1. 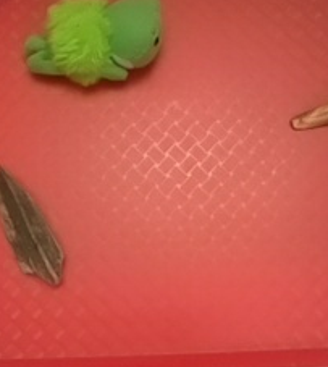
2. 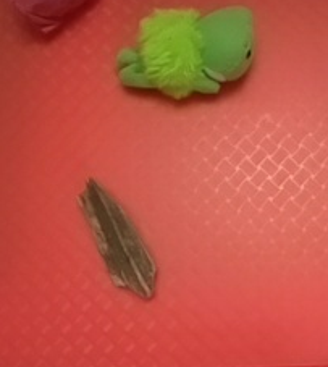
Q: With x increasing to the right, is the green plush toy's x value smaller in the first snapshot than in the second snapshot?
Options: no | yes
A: yes
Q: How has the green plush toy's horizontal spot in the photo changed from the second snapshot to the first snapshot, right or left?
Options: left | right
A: left
